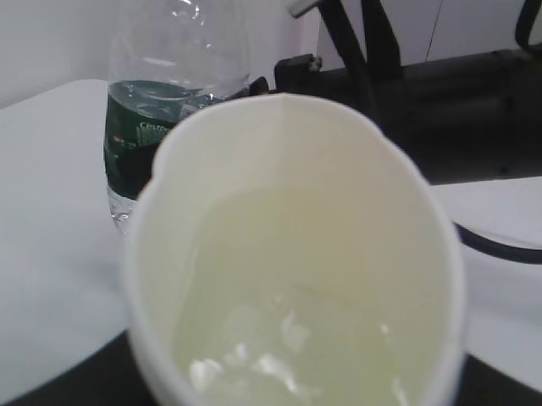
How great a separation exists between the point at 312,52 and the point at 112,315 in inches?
51.37

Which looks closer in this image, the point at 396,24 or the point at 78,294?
the point at 78,294

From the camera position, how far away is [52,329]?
0.720 ft

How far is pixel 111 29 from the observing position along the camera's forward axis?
0.562m

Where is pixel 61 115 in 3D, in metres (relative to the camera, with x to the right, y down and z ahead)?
(-0.223, -0.079, 0.447)

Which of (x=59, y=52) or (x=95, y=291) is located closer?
(x=95, y=291)

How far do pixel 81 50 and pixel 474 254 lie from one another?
495 mm

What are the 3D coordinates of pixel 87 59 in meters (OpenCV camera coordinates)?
(-0.235, -0.167, 0.539)

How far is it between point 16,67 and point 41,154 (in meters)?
0.137

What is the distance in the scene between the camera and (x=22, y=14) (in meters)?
0.432

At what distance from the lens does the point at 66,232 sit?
28.8 cm

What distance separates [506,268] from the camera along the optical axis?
0.289 meters

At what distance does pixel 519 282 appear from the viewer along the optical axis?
278mm

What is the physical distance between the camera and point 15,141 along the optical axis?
39.0cm

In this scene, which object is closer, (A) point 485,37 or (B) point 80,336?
(B) point 80,336

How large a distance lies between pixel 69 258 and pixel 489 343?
25.5cm

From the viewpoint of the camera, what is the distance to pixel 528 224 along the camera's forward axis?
338mm

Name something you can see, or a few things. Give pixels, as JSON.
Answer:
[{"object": "bottle", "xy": [153, 127]}, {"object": "cup", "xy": [296, 212]}, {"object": "water", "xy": [288, 331]}]
